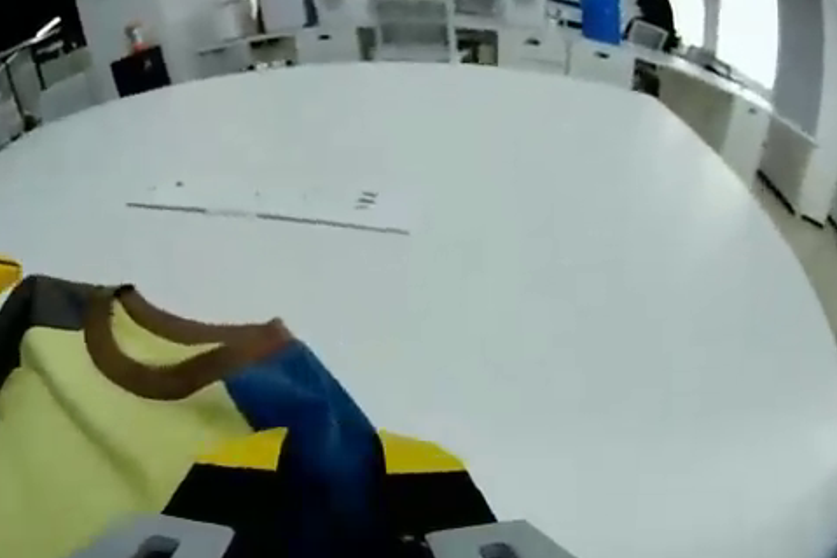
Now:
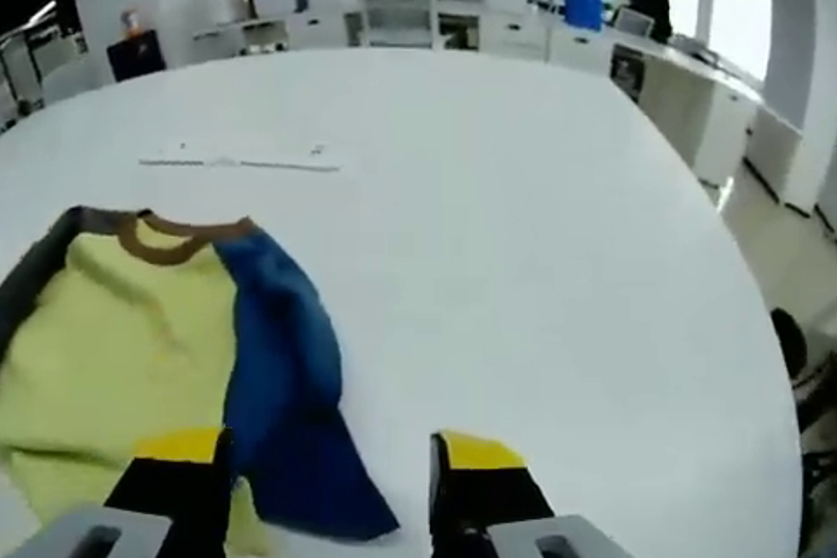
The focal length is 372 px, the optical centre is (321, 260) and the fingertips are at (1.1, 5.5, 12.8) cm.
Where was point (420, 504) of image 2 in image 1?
out of view
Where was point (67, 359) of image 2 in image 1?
[27, 527]
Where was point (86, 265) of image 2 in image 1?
[44, 376]
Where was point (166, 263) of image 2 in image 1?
[154, 395]
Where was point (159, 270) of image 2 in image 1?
[143, 406]
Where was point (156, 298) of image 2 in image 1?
[136, 460]
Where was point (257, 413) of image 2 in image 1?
out of view
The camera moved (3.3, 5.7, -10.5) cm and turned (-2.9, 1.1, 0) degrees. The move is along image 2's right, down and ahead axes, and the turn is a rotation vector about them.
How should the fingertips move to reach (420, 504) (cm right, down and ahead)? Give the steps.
Same point in image 1: out of view, so can't triangulate
Estimated depth ≈ 13.6 cm
Right of the camera ≈ 4.4 cm
Down from the camera ≈ 10.9 cm
From the fingertips = (right, down, depth) - fingertips = (4.4, 10.9, 13.6) - (1.1, 5.5, 12.8) = (3.3, 5.4, 0.8) cm
Between the fingers? no
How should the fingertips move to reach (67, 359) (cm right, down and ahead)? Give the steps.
Same point in image 1: (27, 527)
Lens distortion: too large to triangulate
Estimated depth ≈ 21.5 cm
Right of the camera ≈ -18.3 cm
Down from the camera ≈ 7.1 cm
From the fingertips = (right, down, depth) - fingertips = (-18.3, 7.1, 21.5) - (1.1, 5.5, 12.8) = (-19.4, 1.6, 8.7) cm
Between the fingers? no
